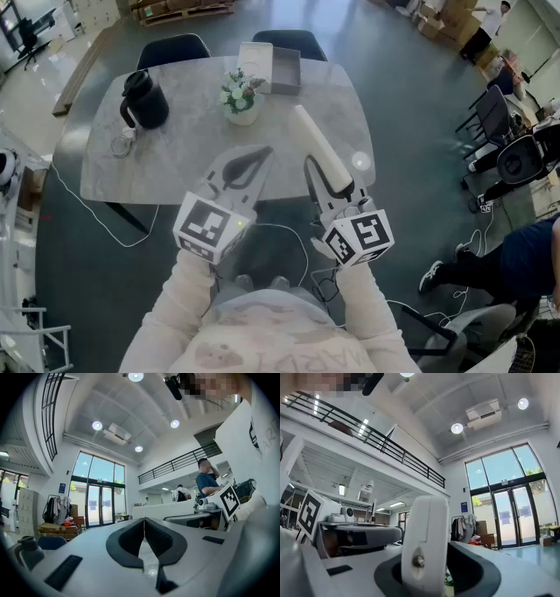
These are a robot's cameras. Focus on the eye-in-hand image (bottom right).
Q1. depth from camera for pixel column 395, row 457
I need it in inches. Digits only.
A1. 133.7

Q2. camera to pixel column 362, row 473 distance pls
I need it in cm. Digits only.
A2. 275.6

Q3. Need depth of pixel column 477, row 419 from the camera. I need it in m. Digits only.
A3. 3.203

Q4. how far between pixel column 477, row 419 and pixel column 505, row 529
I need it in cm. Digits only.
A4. 504.2

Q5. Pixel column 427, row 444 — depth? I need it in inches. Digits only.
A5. 195.1

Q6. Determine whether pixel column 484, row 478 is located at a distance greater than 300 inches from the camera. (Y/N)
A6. N

